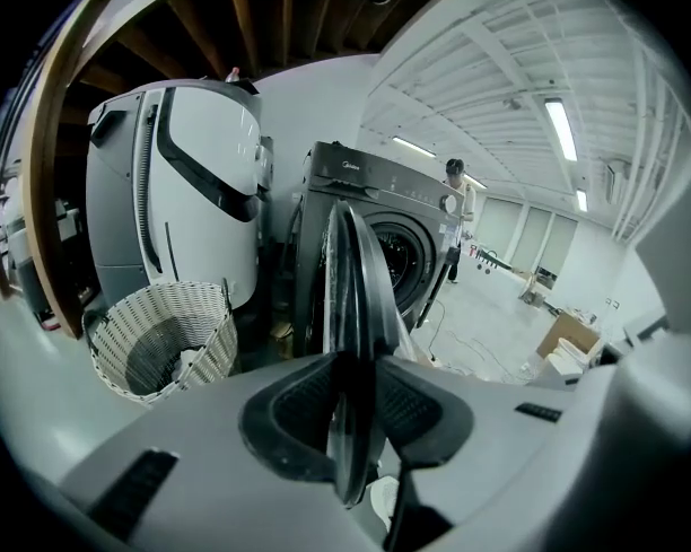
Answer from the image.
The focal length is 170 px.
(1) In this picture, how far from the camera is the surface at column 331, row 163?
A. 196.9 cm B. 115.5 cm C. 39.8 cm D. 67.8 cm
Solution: C
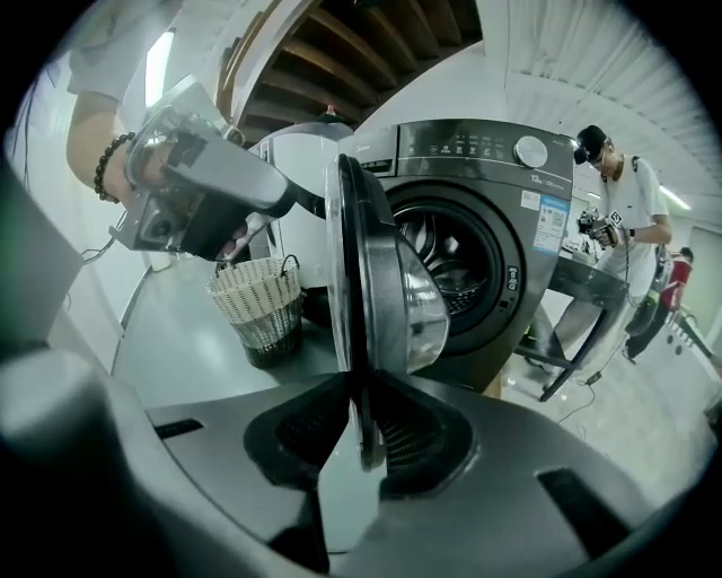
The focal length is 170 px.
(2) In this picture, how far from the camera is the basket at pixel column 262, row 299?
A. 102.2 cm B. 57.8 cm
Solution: B
